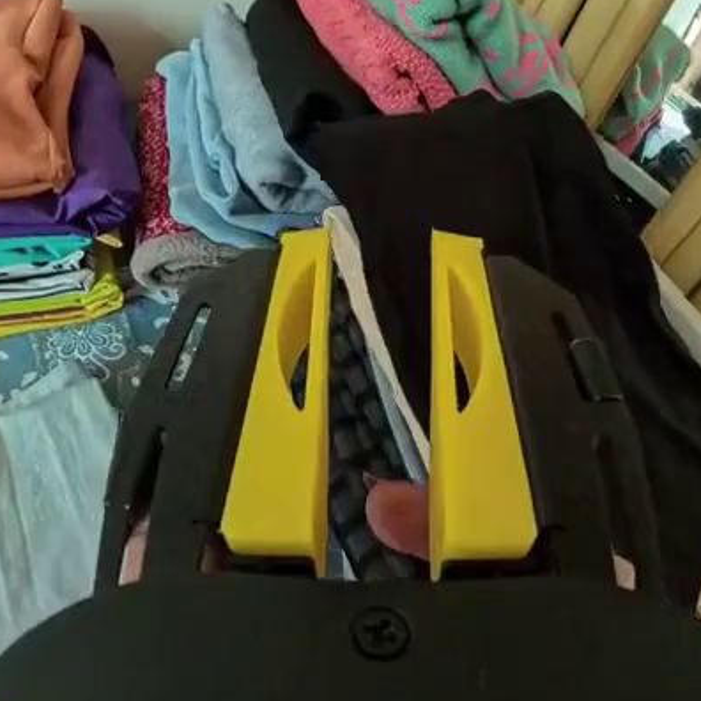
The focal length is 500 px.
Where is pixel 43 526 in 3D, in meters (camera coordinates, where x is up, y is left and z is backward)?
(-0.161, 0.264, -0.379)

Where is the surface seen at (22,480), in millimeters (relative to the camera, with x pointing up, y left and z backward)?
(-125, 289, -387)

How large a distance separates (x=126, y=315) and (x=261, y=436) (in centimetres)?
56.1

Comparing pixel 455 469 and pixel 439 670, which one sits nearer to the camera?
pixel 439 670

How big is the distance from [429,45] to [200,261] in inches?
12.82

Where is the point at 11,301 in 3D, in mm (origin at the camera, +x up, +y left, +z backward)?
(40, 388, -496)

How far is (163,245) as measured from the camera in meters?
0.517

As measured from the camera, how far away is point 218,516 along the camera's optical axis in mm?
69

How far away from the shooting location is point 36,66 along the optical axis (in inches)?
17.97

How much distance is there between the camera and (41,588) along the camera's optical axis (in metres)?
0.355

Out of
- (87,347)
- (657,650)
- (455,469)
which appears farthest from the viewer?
(87,347)

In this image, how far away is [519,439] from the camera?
0.074 meters

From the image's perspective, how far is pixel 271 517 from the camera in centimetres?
6.8

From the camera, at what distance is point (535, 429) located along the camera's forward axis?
0.075 meters

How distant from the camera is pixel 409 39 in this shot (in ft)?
1.297

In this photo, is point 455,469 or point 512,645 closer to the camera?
point 512,645

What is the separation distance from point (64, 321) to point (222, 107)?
314 mm

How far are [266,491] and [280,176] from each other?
46.1 centimetres

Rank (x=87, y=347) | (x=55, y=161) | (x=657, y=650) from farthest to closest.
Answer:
(x=87, y=347)
(x=55, y=161)
(x=657, y=650)

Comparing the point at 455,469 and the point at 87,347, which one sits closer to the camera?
the point at 455,469

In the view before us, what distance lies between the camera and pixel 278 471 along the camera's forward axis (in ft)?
0.239

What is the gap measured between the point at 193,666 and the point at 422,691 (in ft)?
0.080
